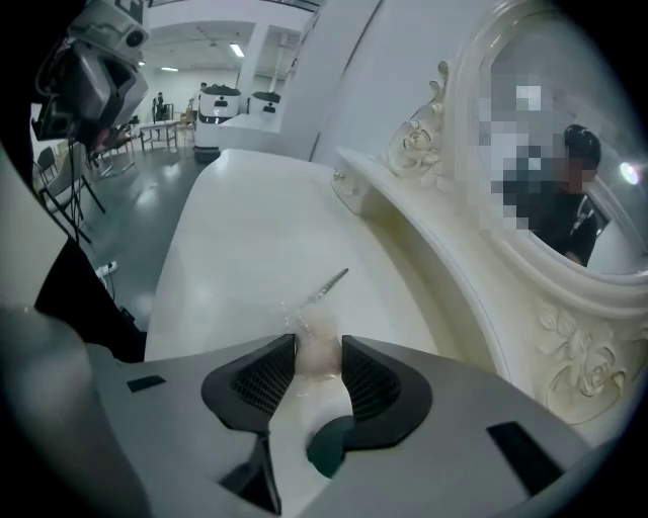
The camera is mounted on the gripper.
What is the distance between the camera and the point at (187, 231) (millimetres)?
155 mm
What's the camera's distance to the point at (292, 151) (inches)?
33.7 in
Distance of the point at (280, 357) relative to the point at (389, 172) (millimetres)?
409 mm
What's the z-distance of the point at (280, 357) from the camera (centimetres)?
8.3 cm
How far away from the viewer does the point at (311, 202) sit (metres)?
0.291 m
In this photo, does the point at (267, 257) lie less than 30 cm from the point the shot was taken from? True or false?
true
